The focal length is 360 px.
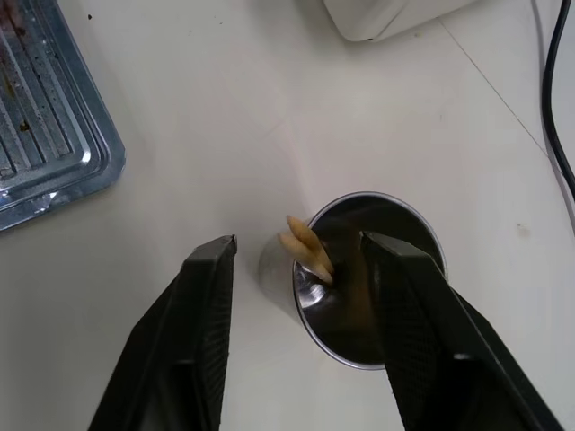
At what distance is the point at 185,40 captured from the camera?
0.211 metres

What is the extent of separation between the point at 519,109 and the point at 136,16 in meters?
0.292

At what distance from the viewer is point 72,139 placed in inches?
6.66

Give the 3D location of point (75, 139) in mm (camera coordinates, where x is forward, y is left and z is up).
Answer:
(169, 99, 36)

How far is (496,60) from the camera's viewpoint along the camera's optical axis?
28.4 centimetres

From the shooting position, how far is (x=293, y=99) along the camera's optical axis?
229 millimetres

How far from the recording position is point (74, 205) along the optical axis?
179 millimetres

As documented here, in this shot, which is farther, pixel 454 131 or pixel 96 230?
pixel 454 131

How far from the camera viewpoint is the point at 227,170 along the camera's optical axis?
0.208 m

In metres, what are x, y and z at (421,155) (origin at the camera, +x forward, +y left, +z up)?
(0.253, -0.100, 0.042)

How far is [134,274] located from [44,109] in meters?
0.091

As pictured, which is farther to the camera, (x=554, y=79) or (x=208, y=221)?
(x=554, y=79)

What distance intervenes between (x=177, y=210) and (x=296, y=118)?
0.095 m

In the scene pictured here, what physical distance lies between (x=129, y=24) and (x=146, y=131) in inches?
2.51

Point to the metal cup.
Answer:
[364, 277]

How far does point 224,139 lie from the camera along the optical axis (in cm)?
20.9

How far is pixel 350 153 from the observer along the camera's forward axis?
23.7 centimetres
